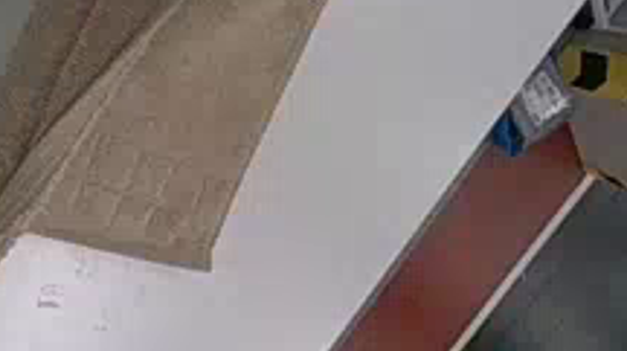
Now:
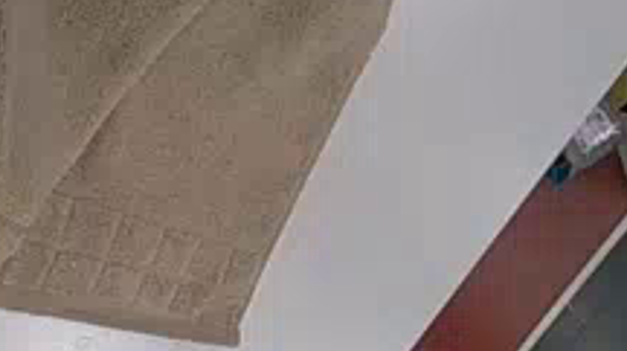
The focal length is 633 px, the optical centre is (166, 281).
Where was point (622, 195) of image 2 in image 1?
[573, 168]
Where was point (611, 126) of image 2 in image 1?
[561, 99]
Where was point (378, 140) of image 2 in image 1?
[329, 97]
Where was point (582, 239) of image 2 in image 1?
[535, 210]
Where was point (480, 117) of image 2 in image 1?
[425, 77]
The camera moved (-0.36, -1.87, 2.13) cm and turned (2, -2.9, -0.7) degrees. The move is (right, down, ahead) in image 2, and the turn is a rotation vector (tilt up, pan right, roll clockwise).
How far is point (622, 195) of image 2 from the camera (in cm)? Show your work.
Match in image 1: (573, 168)
Lens distortion: small
With the camera's turn undone = (573, 168) rotated by (-2, 2.9, 0.7) degrees = (619, 192)
Disparity in x = 619 - 622 = -3 px, too small to triangulate
Depth: about 252.0 cm
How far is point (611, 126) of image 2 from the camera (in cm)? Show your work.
Match in image 1: (561, 99)
Lens distortion: small
With the camera's turn undone = (561, 99) rotated by (-2, 2.9, 0.7) degrees = (605, 122)
Disparity in x = 605 - 611 = -6 px, too small to triangulate
Depth: about 187.9 cm
